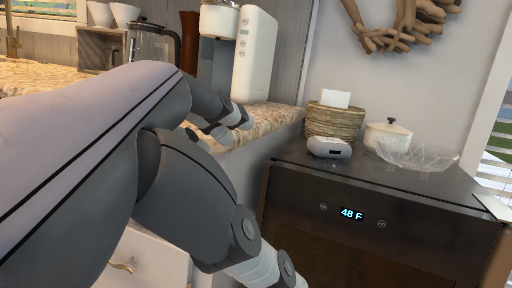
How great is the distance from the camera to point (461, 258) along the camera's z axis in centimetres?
47.3

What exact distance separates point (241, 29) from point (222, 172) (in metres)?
0.738

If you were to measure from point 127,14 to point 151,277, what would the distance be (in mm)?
992

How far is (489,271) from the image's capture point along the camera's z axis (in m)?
0.460

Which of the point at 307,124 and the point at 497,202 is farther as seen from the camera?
the point at 307,124

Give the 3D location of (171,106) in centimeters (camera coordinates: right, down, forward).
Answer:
(-3.1, -1.4, 9.7)

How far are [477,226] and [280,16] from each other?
0.833 meters

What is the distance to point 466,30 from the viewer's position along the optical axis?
0.779m

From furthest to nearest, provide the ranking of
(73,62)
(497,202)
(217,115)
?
(73,62) > (497,202) > (217,115)

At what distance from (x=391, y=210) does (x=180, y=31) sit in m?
1.035

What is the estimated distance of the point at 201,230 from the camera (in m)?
0.083

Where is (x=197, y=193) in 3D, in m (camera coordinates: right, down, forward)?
(-0.017, 0.014, 0.079)

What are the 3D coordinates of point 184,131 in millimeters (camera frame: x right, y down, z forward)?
(-51, -9, 192)

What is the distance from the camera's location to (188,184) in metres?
0.077

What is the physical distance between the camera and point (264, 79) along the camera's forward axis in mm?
882

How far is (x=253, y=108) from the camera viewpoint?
0.781 m

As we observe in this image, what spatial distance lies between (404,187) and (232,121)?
1.603ft

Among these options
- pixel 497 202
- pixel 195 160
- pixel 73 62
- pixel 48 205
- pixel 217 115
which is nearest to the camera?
pixel 48 205

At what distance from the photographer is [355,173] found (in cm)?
58.3

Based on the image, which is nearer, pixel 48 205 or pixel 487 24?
pixel 48 205

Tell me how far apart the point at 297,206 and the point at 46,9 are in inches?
68.40

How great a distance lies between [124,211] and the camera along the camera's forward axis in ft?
0.207
